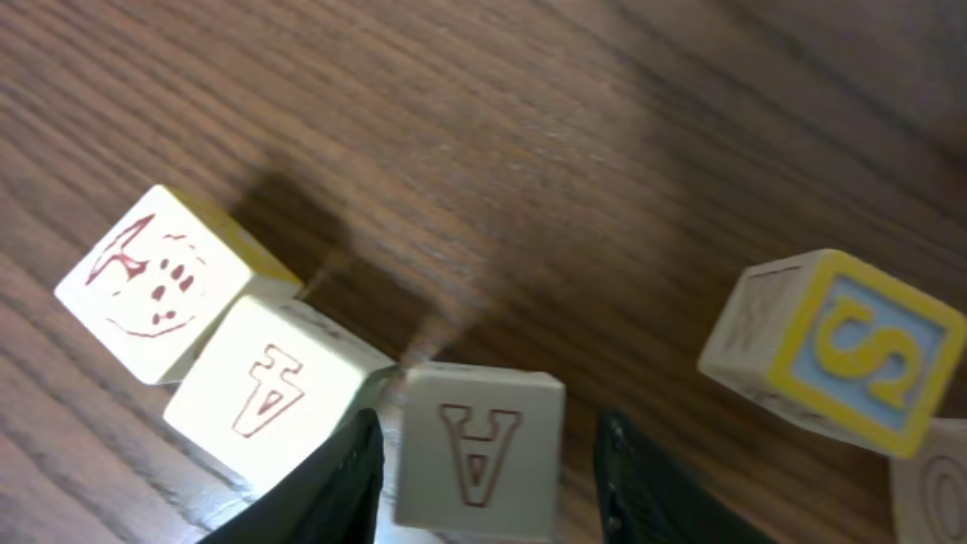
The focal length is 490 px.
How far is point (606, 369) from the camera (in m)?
0.122
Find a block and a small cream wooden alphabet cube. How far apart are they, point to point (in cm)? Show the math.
Block: at (148, 289), depth ≈ 9.7 cm
Small cream wooden alphabet cube: at (481, 413), depth ≈ 9.3 cm
Difference across the image ≈ 7.0 cm
Depth difference = 9.7 - 9.3 = 0.4 cm
Straight-line distance = √(difference across the image² + depth difference²) = √(7.0² + 0.4²) = 7.0 cm
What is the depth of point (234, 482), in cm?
12.1
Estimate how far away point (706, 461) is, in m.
0.118
